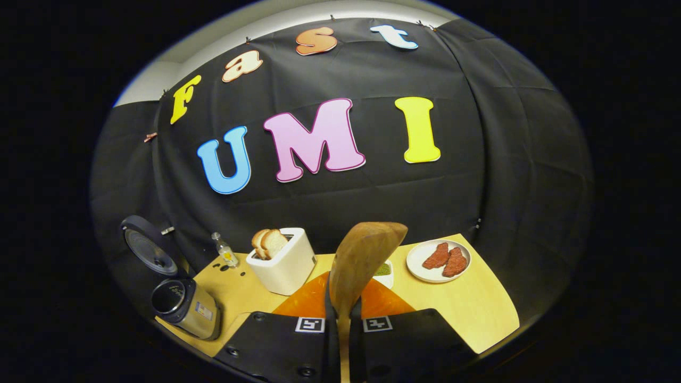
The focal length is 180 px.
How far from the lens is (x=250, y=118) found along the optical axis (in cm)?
57.7

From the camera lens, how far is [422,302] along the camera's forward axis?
307 mm

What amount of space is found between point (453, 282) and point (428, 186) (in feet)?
1.449

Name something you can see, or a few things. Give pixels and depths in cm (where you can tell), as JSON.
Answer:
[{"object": "spoon", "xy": [367, 261], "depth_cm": 8.3}, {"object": "small bottle", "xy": [224, 251], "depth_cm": 55.4}, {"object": "cooker", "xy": [184, 303]}]

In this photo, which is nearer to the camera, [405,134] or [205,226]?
[405,134]

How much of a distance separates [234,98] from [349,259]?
33.94 inches

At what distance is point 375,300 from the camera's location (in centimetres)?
8.6

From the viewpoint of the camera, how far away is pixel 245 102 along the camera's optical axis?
0.553 metres

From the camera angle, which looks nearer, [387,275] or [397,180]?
[387,275]

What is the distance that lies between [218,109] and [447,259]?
1139 mm

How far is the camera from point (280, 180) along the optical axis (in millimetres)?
650

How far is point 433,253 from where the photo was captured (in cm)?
46.6

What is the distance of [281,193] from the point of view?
667 mm

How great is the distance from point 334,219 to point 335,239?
10.7 centimetres

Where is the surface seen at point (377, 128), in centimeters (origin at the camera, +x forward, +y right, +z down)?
(58.7, 13.6, -28.3)

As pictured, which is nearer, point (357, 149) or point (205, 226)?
point (357, 149)

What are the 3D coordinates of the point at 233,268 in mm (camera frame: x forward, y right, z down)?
(583, -478, 366)

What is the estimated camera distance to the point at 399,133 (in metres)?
0.590
